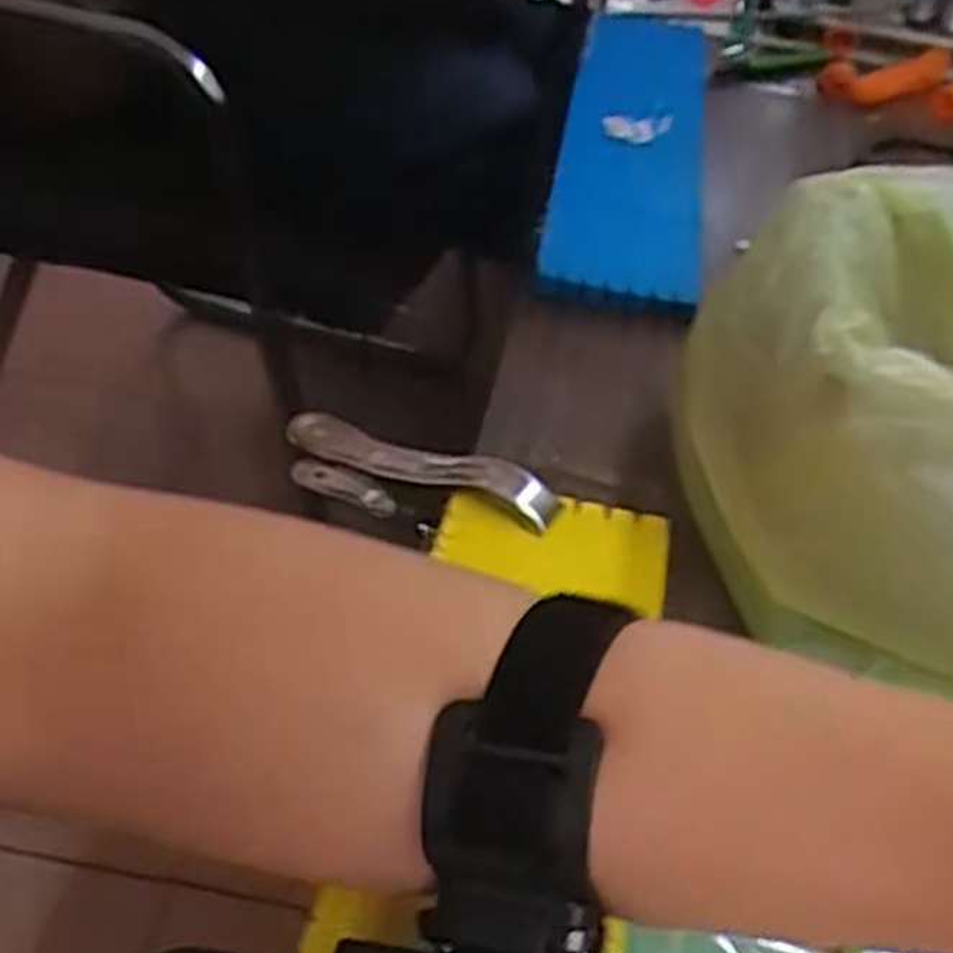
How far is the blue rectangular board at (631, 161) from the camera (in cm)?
66.5
